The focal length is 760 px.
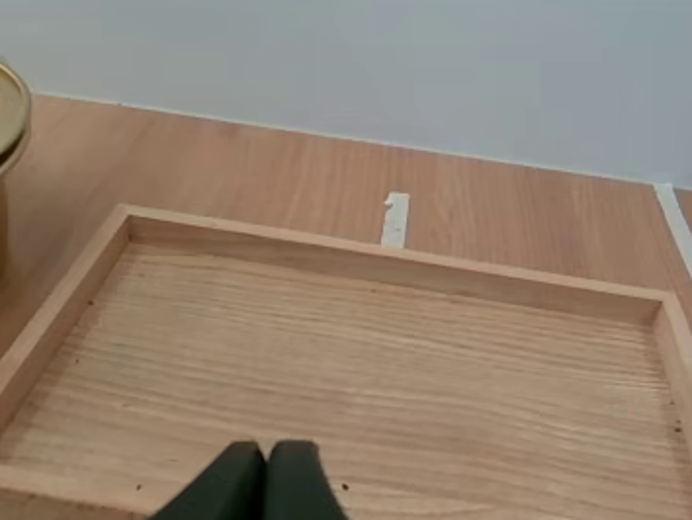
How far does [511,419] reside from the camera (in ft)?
0.94

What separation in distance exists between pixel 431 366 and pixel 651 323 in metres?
0.11

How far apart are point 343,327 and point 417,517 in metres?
0.10

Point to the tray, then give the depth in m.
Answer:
(372, 374), 0.301 m

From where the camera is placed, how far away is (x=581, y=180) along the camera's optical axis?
46.7 cm

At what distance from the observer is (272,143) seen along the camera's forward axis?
1.541 feet

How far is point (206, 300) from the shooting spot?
32.8cm

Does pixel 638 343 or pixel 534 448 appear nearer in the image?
pixel 534 448

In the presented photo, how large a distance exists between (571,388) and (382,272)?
0.10 m

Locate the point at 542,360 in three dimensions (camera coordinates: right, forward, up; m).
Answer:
(0.083, 0.317, -0.042)

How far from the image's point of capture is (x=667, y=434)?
290 mm

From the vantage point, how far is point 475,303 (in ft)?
1.12

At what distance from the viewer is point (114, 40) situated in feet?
1.53

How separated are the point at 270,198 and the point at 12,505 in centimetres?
22.5

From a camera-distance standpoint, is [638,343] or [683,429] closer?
[683,429]

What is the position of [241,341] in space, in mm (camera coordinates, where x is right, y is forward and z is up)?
(-42, 310, -33)

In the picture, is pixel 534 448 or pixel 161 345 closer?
pixel 534 448

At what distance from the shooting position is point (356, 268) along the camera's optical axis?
1.137ft
